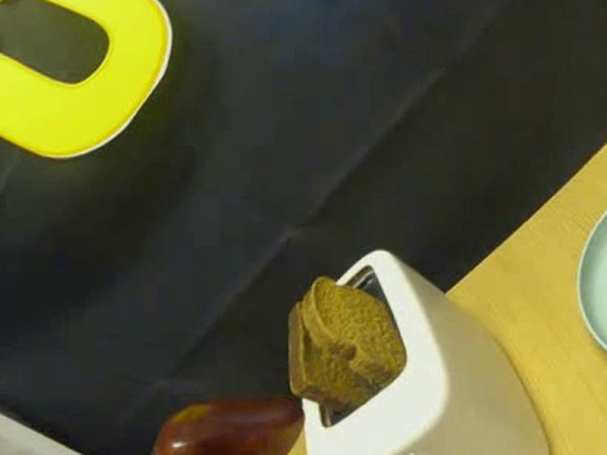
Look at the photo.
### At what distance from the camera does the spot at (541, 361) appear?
about 16.9in

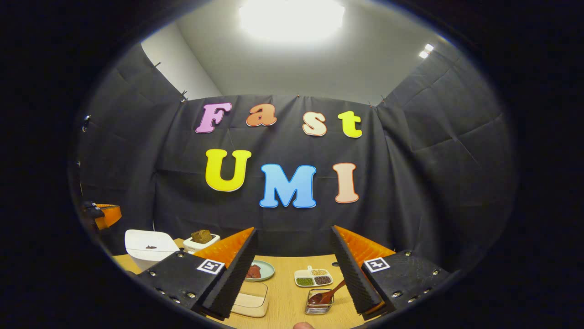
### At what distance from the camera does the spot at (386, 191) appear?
about 32.7in

